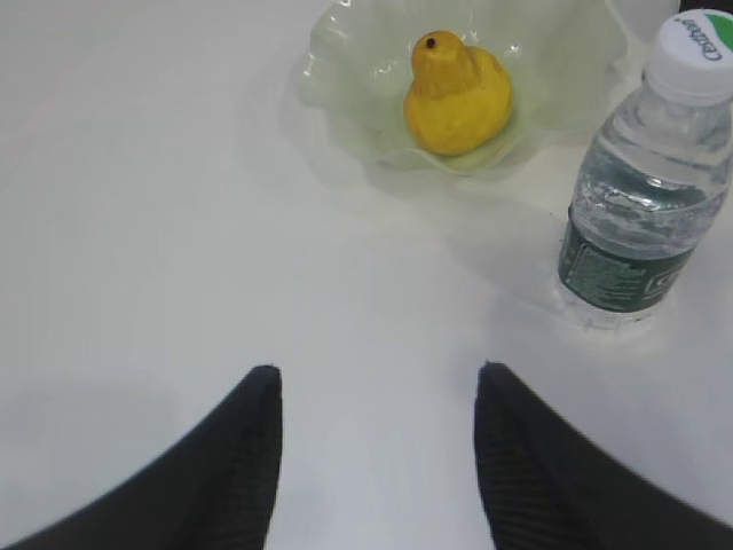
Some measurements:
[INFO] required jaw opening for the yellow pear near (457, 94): 0.070 meters
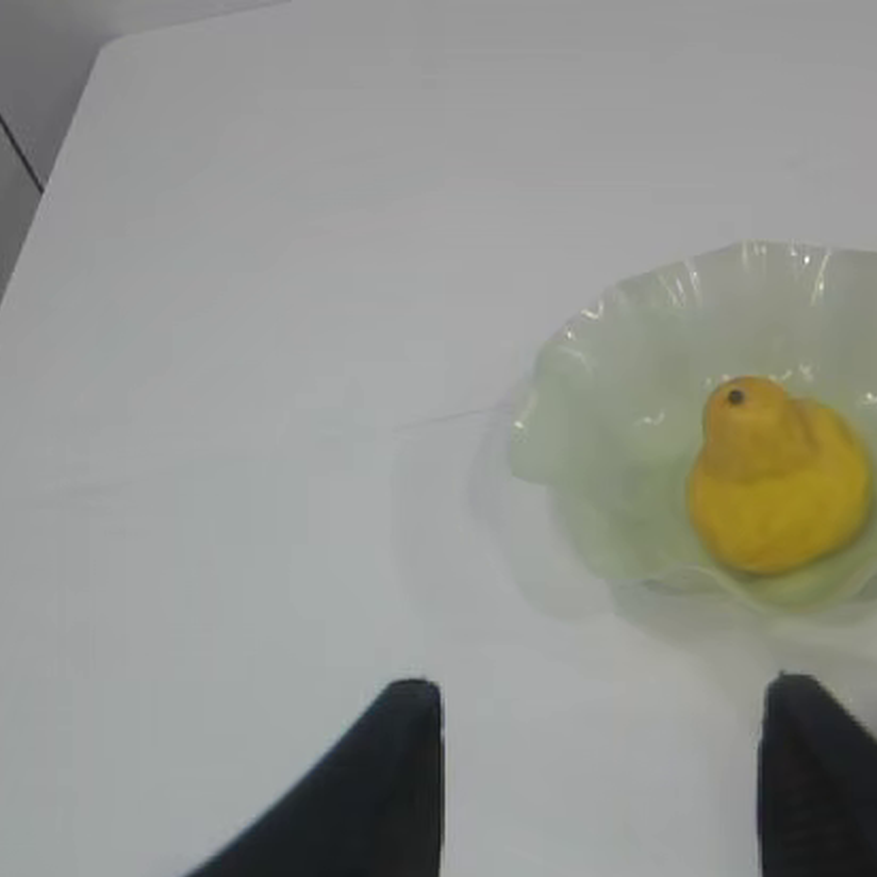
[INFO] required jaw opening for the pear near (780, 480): 0.070 meters
